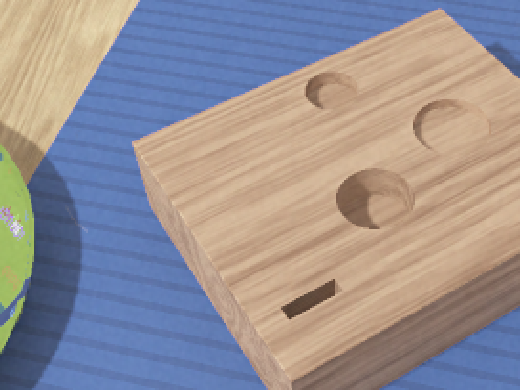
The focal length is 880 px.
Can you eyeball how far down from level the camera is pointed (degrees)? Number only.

50

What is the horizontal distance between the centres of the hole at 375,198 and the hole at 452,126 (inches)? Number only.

1.9

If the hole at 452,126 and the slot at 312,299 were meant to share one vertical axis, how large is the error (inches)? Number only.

3.8

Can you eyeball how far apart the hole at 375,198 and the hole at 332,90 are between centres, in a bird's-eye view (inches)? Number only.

2.4

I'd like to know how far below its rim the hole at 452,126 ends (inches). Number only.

0.2

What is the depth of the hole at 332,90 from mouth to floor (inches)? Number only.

0.3

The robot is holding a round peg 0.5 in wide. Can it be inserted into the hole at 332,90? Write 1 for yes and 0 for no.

1

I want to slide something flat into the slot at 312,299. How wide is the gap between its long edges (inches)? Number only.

0.2

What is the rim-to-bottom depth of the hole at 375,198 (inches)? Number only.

0.6

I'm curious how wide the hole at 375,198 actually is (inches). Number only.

1.2

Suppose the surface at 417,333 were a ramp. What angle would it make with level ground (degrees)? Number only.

90

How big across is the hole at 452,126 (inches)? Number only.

1.2

